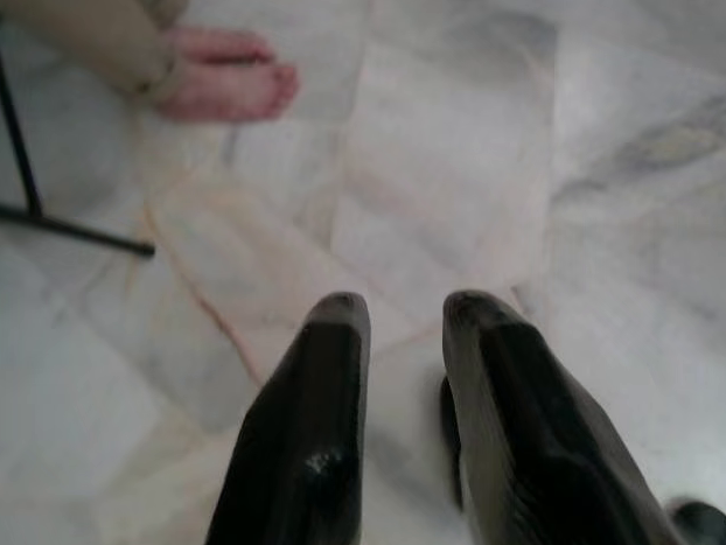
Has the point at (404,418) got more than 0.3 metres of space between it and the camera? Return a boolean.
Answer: True
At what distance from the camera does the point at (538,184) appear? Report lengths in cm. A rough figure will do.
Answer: 75 centimetres.
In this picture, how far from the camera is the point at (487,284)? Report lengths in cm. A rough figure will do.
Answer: 71 centimetres.
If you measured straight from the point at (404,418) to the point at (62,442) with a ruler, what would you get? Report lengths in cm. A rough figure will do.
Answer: 55 centimetres.
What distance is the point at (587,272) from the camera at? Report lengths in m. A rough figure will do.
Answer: 0.70 metres.
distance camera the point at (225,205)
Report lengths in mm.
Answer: 802 millimetres.
